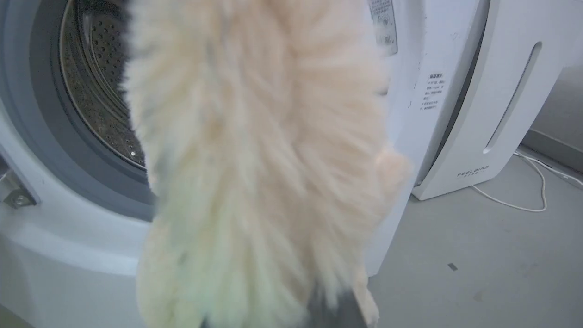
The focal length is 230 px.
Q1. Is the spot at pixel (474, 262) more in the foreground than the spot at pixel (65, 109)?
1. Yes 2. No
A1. 2.

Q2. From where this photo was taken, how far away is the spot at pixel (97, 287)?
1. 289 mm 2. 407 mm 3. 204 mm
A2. 1.

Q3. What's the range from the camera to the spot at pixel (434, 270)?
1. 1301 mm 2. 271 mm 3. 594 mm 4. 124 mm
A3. 3.

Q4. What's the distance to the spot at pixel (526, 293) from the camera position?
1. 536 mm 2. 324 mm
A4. 1.

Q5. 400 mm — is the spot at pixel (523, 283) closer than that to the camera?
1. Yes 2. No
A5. 2.

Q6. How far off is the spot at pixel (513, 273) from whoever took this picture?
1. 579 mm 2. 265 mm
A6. 1.

